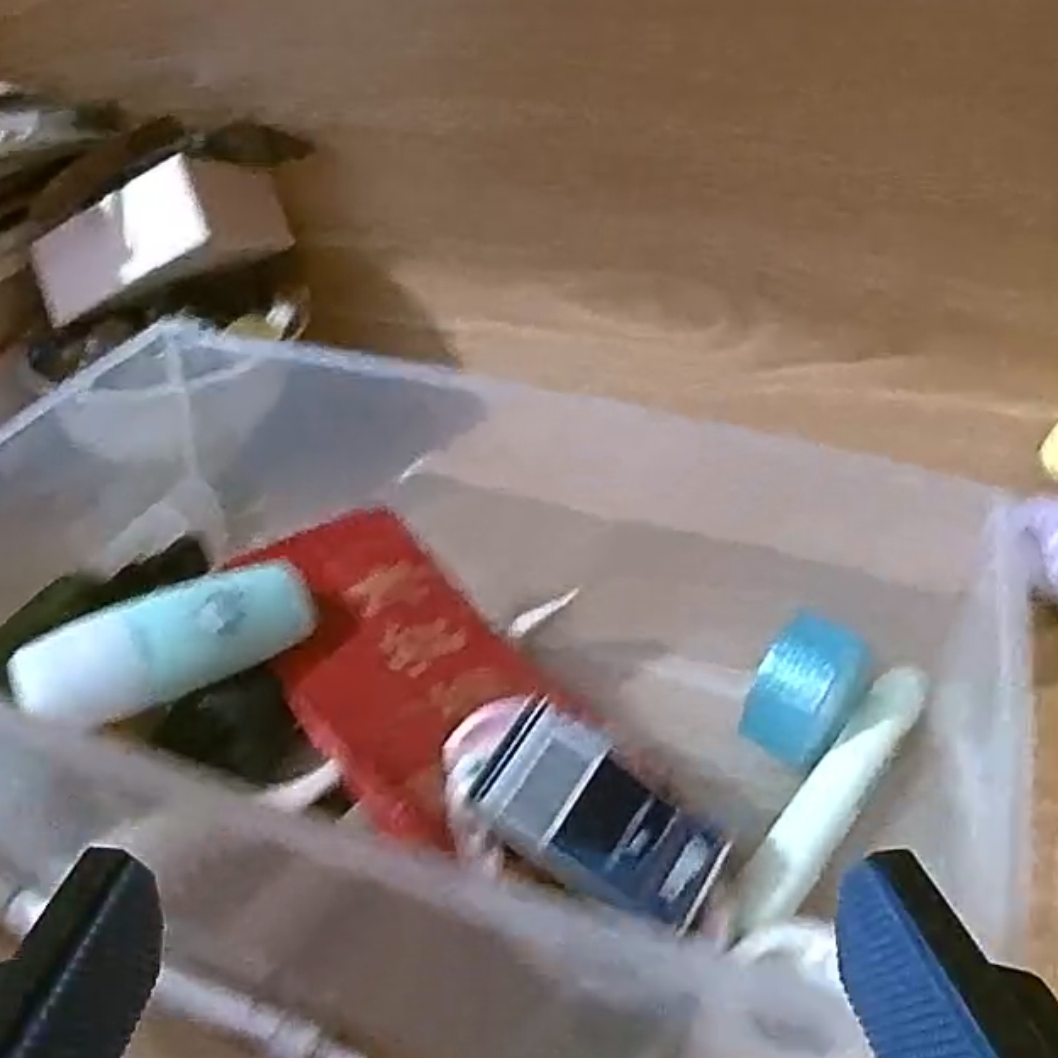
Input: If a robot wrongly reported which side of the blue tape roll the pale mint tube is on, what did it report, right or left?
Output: Right
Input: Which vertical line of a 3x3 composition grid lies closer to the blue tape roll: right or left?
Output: Right
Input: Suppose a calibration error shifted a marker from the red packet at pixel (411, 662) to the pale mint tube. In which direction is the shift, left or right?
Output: Left
